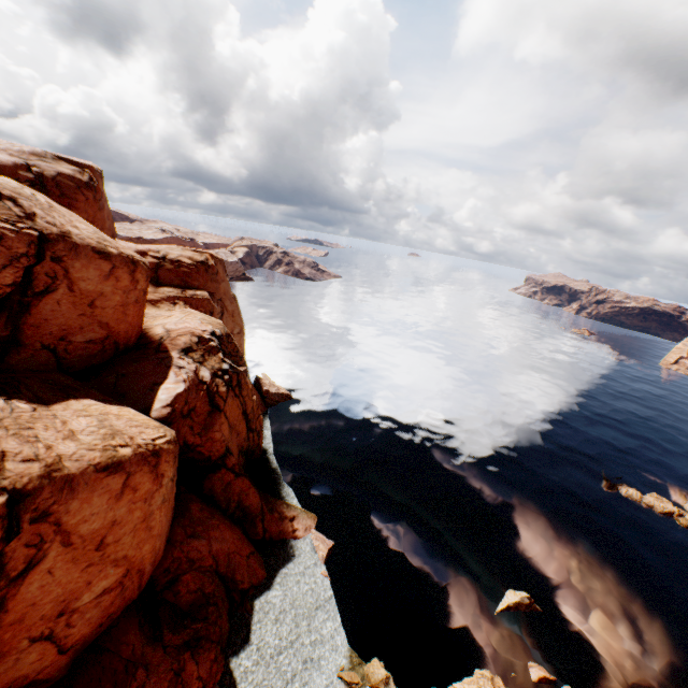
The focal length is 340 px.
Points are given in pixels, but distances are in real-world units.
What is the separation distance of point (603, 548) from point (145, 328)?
5046cm

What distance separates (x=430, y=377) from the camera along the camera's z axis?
69.6 m

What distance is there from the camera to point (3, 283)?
19.5 m

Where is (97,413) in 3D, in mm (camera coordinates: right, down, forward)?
(-13716, 3855, 19125)

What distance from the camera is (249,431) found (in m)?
35.9

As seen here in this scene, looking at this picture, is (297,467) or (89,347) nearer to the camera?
(89,347)

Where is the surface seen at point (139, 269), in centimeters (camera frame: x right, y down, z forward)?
(-1659, -605, 2786)

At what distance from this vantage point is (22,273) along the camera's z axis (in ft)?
66.4

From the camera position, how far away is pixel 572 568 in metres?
32.7

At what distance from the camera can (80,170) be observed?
2989 cm

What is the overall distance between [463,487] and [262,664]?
27.7 m

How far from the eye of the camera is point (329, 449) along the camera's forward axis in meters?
43.2

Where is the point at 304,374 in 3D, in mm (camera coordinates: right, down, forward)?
(-7072, 5522, 62000)

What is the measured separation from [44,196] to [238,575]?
3121 centimetres

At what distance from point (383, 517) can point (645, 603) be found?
23.7 m

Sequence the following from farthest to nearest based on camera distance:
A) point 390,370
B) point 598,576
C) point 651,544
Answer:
1. point 390,370
2. point 651,544
3. point 598,576

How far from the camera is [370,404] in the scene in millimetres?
55562

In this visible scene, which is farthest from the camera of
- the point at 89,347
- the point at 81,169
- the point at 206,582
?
the point at 81,169

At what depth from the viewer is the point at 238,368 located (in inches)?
1287

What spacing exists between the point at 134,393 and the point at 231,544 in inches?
505

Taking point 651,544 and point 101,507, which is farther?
point 651,544

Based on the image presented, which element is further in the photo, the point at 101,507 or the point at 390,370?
the point at 390,370

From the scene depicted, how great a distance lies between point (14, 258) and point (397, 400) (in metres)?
49.9
